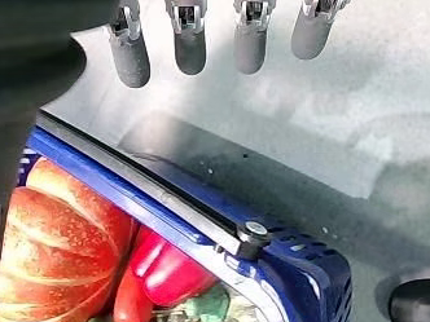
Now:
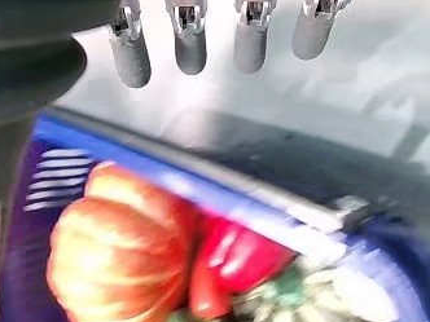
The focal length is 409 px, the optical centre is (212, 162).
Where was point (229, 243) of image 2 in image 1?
[157, 254]
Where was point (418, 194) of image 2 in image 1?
[359, 230]
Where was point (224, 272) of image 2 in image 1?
[150, 283]
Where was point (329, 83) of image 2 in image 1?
[291, 108]
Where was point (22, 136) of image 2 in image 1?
on the gripper
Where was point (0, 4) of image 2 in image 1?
on the gripper
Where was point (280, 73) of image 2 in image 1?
[246, 90]
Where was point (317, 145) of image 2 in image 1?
[271, 167]
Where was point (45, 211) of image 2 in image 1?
out of view
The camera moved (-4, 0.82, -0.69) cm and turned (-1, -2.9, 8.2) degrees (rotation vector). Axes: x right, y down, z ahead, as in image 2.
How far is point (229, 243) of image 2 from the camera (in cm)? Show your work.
Match in image 1: (157, 254)
Lens distortion: small
Corrected for the turn = (157, 254) rotated by (1, 2.9, -8.2) degrees = (191, 252)
Shift in x = 191 - 229 = -38 px
Pixels from centre = 191 - 212 = -21 px
Depth = (focal length × move right - pixels from centre × move ahead) / shift = (409 × (-4) - (-21) × (-0.69)) / (-38) = (-1636 - 14.49) / (-38) = -1650.49 / (-38) = 43.4 cm
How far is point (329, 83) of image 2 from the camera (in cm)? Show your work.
Match in image 1: (291, 108)
Lens distortion: small
Corrected for the turn = (291, 108) rotated by (1, 2.9, -8.2) degrees = (304, 88)
Shift in x = 304 - 329 = -25 px
Pixels from centre = 304 - 212 = 92 px
Depth = (focal length × move right - pixels from centre × move ahead) / shift = (409 × (-4) - 92 × (-0.69)) / (-25) = (-1636 - (-63.48)) / (-25) = -1572.52 / (-25) = 62.9 cm
